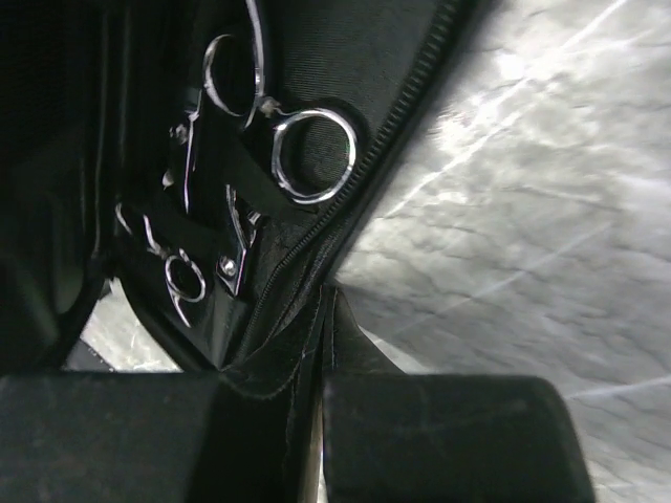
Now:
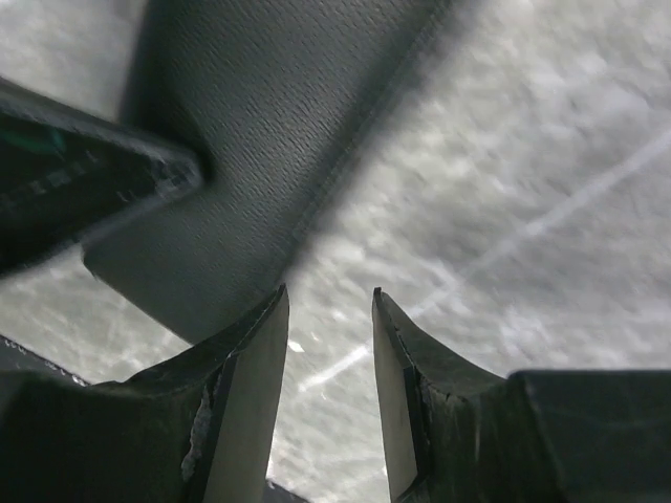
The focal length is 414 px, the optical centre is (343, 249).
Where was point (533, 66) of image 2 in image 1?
[627, 163]
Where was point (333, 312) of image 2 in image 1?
hidden
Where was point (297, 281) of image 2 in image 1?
hidden
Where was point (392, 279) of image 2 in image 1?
hidden
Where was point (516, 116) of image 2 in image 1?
[586, 235]
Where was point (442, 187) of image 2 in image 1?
[463, 303]
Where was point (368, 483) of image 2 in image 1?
out of view
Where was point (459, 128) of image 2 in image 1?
[493, 233]
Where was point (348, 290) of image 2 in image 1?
hidden
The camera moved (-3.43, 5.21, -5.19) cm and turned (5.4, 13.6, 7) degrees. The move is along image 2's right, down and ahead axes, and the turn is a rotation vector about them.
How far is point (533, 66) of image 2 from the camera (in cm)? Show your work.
Match in image 1: (627, 163)
Lens distortion: small
Without the rotation = (627, 163) rotated by (-5.4, -13.6, -7) degrees = (489, 187)
Shift in y = 187 − 66 = 121 px
Pixels from centre = 187 − 249 = -62 px
Depth = (focal length × move down − pixels from centre × move ahead) ÷ shift = (414 × 5.21 − (-62) × (-5.19)) ÷ 121 = (2156.94 − 321.78) ÷ 121 = 1835.16 ÷ 121 = 15.2 cm
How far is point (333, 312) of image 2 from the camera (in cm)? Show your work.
Match in image 1: hidden, so can't triangulate
Depth ≈ 22.3 cm
